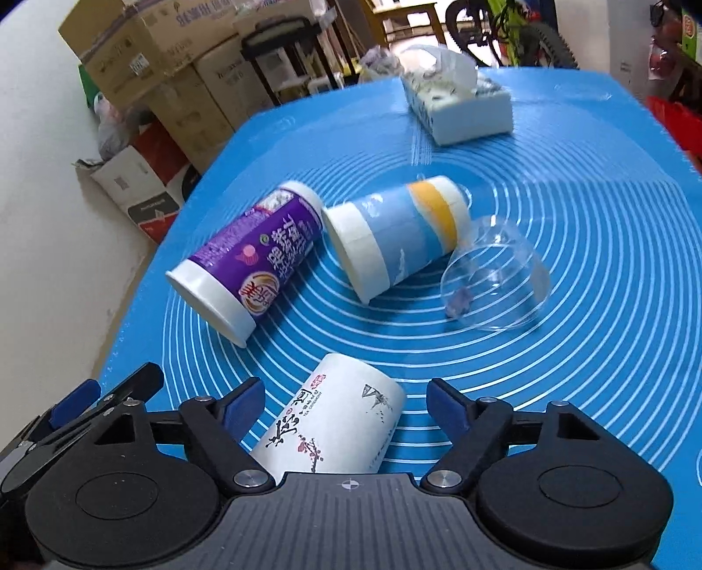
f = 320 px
Along the camera's viewing axis, the surface at (375, 372) is 149 millimetres out.
Along the camera's viewing axis, the surface at (184, 366) is 259 millimetres out.
Along the camera's viewing axis, the surface at (392, 226) is 183 millimetres out.
Along the camera's viewing axis, the surface at (455, 384) is 179 millimetres out.
Along the camera's viewing axis, the surface at (453, 103) is 253 millimetres out.
Along the camera's viewing axis, the surface at (617, 250) is 177 millimetres out.
From the surface at (207, 221) to the surface at (455, 384) it is 342 millimetres.
